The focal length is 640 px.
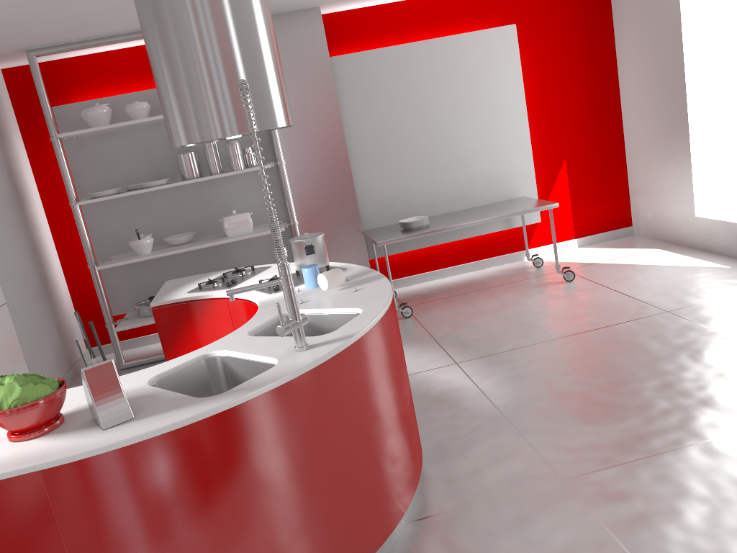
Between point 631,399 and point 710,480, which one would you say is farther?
point 631,399

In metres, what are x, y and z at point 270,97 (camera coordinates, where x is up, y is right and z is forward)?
(0.87, -0.48, 3.11)

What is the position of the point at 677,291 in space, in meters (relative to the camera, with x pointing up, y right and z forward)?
(-0.11, 2.26, 4.66)

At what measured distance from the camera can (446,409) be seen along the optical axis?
11.6 ft

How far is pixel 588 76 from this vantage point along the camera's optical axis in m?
6.17

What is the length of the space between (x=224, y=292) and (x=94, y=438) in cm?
160

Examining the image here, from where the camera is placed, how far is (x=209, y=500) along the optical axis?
1864mm

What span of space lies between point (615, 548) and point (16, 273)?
4.40m

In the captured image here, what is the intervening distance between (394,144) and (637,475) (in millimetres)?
3766

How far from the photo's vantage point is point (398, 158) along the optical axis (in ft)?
18.8

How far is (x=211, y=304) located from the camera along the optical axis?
3.38 m

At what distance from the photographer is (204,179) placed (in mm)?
4927

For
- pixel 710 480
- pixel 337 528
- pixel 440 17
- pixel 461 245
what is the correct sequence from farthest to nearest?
pixel 461 245 > pixel 440 17 > pixel 710 480 > pixel 337 528

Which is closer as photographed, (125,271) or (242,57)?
(242,57)

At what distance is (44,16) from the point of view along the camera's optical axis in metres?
3.96

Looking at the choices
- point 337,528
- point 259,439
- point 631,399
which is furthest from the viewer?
point 631,399

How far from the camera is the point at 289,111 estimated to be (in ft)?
10.7

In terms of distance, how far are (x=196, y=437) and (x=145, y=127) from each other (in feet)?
13.5

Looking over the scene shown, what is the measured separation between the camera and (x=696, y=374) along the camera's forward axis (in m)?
3.37

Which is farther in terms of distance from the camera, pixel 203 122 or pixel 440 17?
pixel 440 17

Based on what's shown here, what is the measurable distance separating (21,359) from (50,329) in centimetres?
67

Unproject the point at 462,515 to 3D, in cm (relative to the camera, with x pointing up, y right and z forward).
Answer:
(-96, 38, 258)

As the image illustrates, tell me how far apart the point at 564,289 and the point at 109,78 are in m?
4.24
